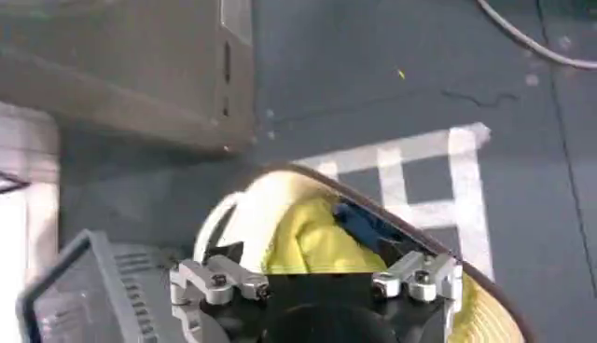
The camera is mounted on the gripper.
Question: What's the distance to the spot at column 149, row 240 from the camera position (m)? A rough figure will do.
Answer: ~0.96 metres

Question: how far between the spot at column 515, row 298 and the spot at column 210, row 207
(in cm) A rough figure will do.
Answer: ~73 centimetres

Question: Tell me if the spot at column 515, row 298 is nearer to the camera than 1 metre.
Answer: yes

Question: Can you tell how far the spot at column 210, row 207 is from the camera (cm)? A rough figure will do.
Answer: ~87 centimetres

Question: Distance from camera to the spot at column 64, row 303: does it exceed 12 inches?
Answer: yes

